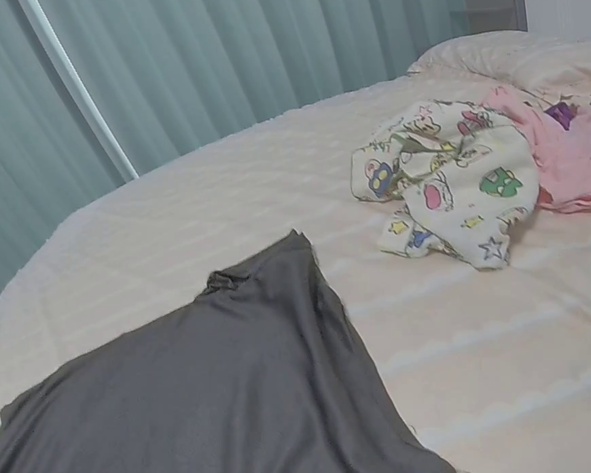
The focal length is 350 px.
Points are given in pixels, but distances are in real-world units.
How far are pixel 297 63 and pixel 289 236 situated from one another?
131.4 cm

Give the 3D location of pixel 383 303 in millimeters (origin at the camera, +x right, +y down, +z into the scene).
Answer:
(90, 65, 347)

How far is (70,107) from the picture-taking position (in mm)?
1549

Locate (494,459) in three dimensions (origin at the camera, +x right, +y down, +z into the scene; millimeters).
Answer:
(138, 142, 183)

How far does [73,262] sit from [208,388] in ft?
2.47

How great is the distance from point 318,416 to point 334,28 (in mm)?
1639

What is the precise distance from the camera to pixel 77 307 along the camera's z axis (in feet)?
2.06

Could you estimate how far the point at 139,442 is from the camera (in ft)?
0.96

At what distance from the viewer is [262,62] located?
155.7cm

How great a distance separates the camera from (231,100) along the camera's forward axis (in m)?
1.63

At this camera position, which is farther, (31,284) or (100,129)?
(100,129)

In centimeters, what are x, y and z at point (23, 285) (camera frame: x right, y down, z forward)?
(-85.8, 9.8, 95.9)

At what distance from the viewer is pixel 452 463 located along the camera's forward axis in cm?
19.2

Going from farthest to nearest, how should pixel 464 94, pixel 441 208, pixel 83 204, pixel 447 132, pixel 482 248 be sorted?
pixel 83 204, pixel 464 94, pixel 447 132, pixel 441 208, pixel 482 248

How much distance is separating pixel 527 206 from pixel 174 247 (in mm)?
570

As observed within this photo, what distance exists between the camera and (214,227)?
660 millimetres

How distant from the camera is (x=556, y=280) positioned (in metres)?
0.29

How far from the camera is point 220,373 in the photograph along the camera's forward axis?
33.5 cm

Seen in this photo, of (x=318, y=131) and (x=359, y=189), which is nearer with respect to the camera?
(x=359, y=189)

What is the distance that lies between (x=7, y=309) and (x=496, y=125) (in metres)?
1.21

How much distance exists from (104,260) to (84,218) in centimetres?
63.4

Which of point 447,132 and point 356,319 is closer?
point 356,319

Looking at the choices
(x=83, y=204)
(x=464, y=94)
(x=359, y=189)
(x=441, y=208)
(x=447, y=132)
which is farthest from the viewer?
(x=83, y=204)
